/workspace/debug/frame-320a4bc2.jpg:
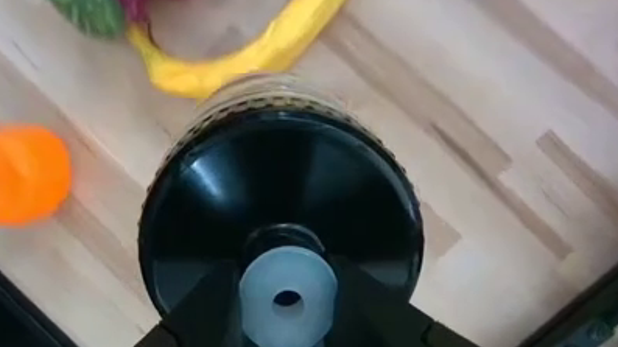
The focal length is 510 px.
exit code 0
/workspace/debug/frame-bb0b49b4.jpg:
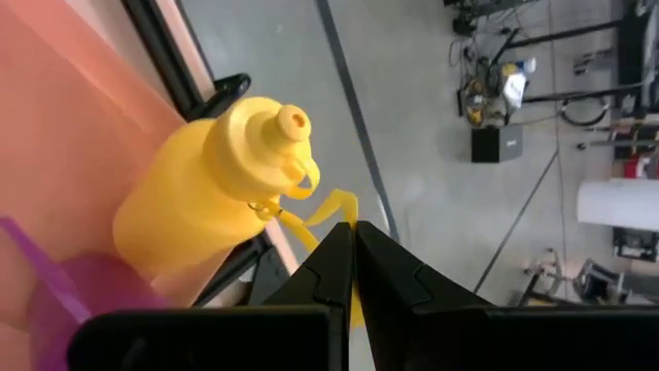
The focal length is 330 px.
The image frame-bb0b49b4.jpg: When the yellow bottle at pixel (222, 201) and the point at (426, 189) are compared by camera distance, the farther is the point at (426, 189).
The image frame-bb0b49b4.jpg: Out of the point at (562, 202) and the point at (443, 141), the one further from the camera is the point at (562, 202).
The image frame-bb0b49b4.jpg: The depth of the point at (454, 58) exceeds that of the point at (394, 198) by 38.3 centimetres.
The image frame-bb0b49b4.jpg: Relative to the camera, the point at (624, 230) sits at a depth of 483.0 centimetres.
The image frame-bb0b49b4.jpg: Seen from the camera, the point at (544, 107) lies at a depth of 341.9 centimetres.
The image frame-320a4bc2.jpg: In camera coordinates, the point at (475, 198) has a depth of 37.0 centimetres.
